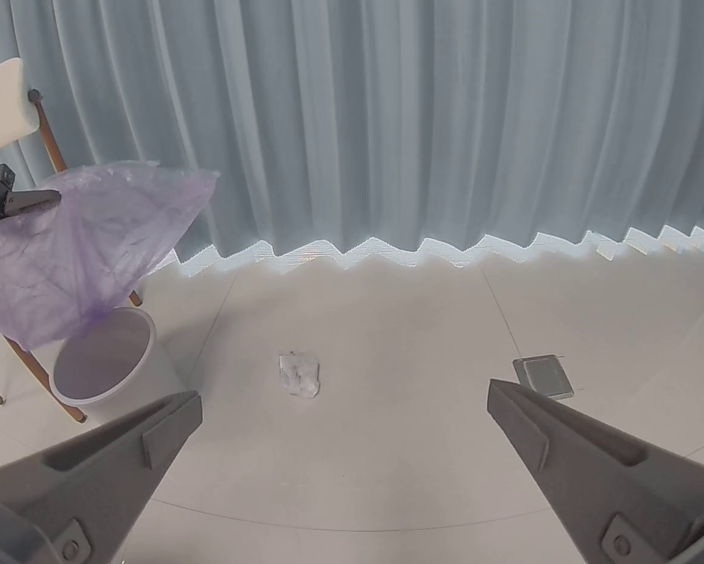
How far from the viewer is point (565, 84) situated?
688 millimetres

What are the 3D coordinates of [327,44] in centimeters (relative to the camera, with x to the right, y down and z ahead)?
(-5.9, -57.0, 62.5)

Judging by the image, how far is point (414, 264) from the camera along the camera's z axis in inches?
40.67

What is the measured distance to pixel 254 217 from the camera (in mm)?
1024

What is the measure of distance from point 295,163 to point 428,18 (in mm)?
540

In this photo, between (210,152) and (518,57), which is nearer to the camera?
(518,57)

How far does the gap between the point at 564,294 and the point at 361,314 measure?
0.626 metres

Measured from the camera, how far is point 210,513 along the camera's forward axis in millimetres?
469

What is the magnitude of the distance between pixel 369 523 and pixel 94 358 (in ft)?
2.027

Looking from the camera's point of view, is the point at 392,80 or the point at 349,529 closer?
the point at 349,529

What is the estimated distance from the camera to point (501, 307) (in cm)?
84.3

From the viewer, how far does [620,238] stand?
1.008 meters

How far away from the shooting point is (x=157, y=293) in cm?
97.6

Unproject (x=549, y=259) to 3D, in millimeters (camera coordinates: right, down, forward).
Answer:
(699, -66, 998)

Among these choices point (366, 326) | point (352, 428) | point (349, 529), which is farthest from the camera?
point (366, 326)

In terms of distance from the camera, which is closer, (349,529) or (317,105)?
(349,529)

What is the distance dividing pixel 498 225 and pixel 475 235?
9.2 cm

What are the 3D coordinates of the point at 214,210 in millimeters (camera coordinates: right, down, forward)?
(-450, -226, 950)

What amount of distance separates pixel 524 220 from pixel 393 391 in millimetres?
726

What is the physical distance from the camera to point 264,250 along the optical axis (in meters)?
1.127

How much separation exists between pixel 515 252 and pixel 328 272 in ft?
2.194

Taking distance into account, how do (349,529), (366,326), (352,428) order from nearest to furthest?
(349,529), (352,428), (366,326)

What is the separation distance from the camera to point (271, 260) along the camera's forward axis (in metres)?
1.098
